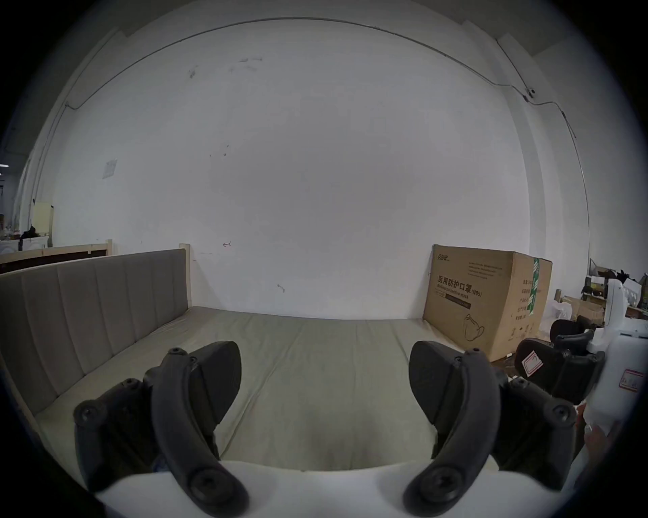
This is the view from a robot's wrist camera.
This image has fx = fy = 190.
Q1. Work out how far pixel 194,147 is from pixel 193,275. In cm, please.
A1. Approximately 73.1 centimetres

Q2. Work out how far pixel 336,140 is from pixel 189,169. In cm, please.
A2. Approximately 81.0 centimetres

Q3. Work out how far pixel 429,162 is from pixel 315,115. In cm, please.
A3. Approximately 63.4 centimetres

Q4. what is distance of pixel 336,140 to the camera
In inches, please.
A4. Approximately 31.9 inches

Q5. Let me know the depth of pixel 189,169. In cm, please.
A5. Approximately 81.4 centimetres

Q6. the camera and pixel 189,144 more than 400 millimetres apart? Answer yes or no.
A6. Yes

